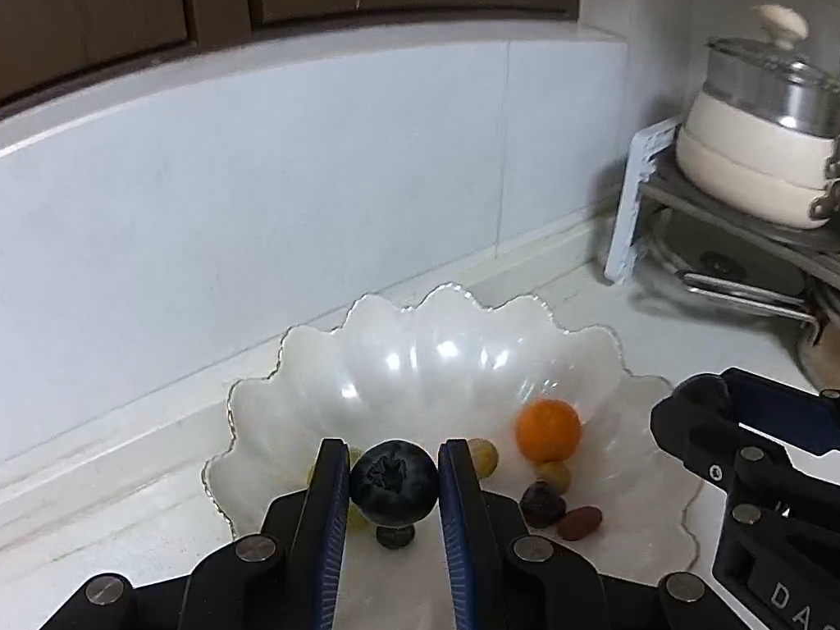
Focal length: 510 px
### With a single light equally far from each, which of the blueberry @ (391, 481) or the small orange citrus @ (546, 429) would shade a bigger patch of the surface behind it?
the small orange citrus

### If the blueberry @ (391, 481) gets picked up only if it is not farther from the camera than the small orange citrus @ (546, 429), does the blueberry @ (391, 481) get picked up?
yes

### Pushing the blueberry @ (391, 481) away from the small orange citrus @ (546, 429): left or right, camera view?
left

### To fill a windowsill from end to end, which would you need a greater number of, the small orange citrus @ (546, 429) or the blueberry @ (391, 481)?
the blueberry

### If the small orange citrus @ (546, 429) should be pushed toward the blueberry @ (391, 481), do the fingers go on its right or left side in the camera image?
right

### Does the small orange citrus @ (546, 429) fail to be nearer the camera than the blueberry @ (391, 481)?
yes

